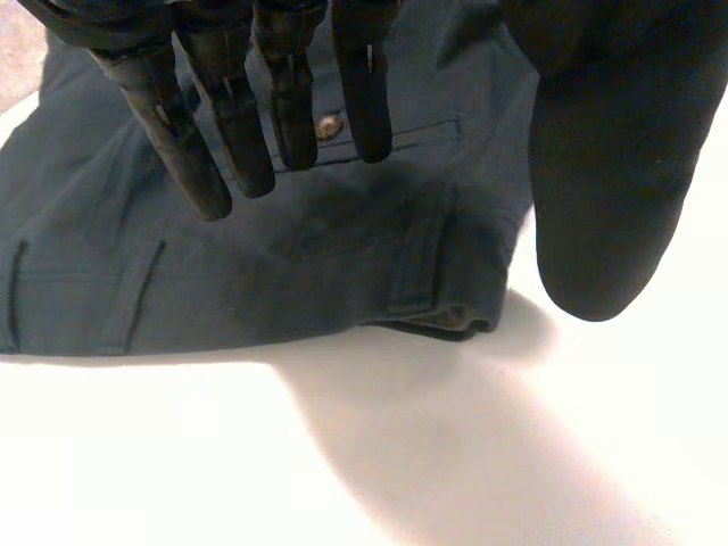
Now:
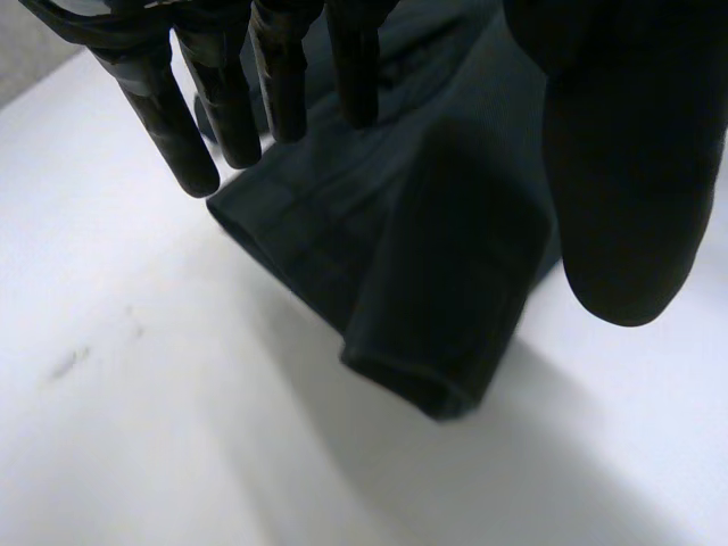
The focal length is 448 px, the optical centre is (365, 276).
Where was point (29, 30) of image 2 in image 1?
out of view
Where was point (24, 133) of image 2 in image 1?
out of view
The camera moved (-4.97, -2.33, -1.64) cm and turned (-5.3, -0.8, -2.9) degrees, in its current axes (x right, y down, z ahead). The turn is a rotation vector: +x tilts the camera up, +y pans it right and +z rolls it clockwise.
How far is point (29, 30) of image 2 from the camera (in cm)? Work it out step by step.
In image 1: out of view, so can't triangulate
Depth by eye: about 59.9 cm
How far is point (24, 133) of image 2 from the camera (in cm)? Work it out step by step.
In image 1: out of view, so can't triangulate
Depth by eye: about 51.3 cm
